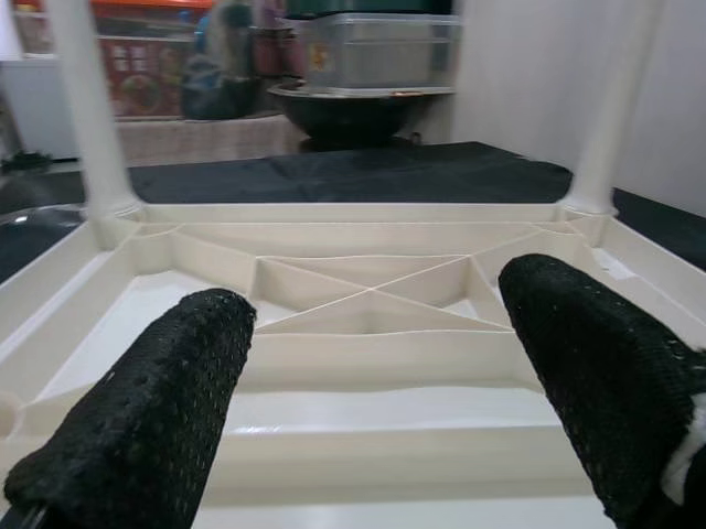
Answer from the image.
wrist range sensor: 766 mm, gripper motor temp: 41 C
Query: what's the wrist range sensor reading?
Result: The wrist range sensor reads 766 mm.
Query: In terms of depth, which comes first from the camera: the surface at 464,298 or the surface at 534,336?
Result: surface at 534,336
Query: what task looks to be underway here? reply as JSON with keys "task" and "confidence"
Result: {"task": "handling or assembling an upside-down white plastic piece with upright legs", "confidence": "medium"}
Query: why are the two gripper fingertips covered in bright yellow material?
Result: They aren't yellow; the fingertips are covered in black textured material.
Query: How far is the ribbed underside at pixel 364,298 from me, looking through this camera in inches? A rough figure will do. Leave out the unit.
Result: 10
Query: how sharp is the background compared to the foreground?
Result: Background is somewhat blurry
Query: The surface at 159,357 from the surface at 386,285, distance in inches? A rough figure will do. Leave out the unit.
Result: 8
